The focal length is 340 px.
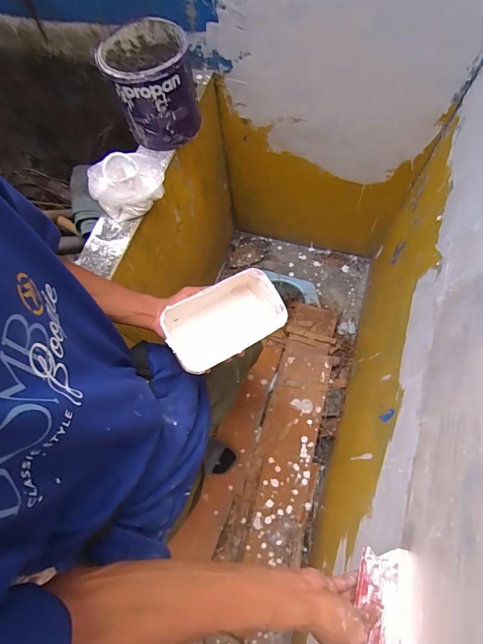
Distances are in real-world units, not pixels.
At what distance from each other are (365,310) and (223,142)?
79.2 cm

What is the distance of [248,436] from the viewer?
1.309 metres

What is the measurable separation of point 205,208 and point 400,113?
1.977 feet

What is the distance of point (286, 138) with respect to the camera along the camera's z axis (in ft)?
3.419

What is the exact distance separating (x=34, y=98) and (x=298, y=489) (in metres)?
1.586

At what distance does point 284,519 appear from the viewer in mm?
1228

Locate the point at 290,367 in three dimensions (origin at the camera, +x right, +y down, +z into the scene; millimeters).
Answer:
(186, 168, 1299)

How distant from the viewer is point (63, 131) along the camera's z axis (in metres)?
1.215

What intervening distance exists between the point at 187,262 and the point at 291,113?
1.720ft

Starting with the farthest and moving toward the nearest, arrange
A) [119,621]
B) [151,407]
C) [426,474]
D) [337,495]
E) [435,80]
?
1. [337,495]
2. [435,80]
3. [426,474]
4. [151,407]
5. [119,621]

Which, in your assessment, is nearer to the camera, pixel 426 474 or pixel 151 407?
pixel 151 407

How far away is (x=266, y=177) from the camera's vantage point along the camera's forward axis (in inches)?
47.83

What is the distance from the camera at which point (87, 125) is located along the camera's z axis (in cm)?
115.9

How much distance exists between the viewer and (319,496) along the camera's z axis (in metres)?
1.259

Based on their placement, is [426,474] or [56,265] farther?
[426,474]

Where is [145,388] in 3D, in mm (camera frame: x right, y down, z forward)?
(-131, 90, 476)

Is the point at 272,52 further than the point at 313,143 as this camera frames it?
No

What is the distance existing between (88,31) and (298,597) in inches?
49.62

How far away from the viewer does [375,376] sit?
1175 millimetres

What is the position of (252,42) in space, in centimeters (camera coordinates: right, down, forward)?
(2.7, -68.3, 80.7)

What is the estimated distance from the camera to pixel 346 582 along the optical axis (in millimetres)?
460

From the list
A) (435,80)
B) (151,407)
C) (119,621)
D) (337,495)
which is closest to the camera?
(119,621)

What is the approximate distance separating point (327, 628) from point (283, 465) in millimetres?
893
